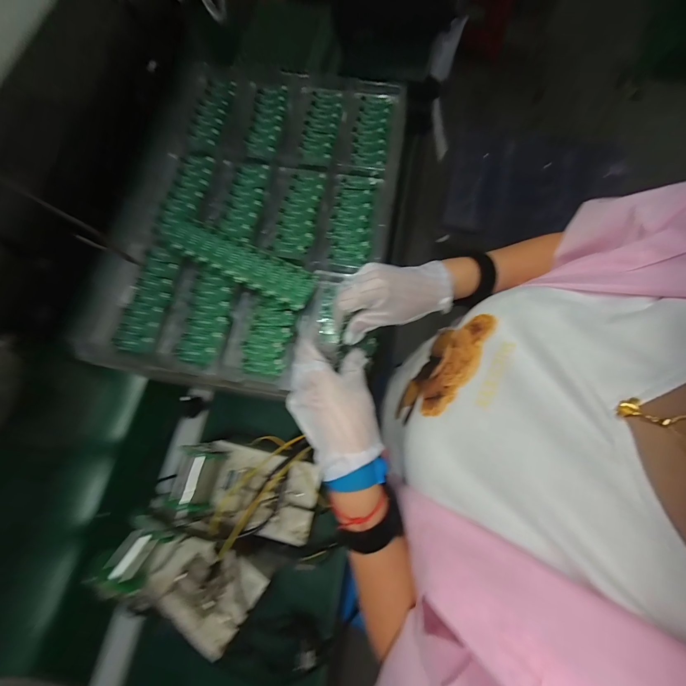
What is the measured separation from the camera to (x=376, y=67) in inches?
38.77

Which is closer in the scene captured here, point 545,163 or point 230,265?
point 230,265

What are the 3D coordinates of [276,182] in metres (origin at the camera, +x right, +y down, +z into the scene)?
(-0.109, -0.262, 0.502)

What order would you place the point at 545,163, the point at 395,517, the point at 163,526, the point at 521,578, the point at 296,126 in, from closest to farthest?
the point at 521,578 → the point at 395,517 → the point at 163,526 → the point at 296,126 → the point at 545,163

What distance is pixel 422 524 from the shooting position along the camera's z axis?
0.216 metres

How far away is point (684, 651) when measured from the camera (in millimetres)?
110

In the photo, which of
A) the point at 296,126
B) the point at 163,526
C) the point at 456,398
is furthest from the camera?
the point at 296,126

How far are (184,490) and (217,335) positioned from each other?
0.715 ft

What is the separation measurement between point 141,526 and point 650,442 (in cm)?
52.2

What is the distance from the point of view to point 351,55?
960mm

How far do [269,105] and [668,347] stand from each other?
0.648 meters

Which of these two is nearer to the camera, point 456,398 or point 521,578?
point 521,578

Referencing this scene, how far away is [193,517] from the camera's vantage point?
1.415 ft

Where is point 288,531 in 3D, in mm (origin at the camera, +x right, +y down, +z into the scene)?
(-81, 280, 456)

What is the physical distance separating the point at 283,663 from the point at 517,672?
1.576 feet

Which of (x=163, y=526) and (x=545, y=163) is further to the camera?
(x=545, y=163)

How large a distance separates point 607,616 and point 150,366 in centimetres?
48.0

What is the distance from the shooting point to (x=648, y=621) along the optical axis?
11.8 cm

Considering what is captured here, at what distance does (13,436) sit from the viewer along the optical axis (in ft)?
2.563

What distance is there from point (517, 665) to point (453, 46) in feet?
4.157

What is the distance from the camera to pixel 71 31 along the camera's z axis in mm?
654

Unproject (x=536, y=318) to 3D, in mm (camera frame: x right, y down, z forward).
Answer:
(141, -18, 224)

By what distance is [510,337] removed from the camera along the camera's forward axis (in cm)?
22.8
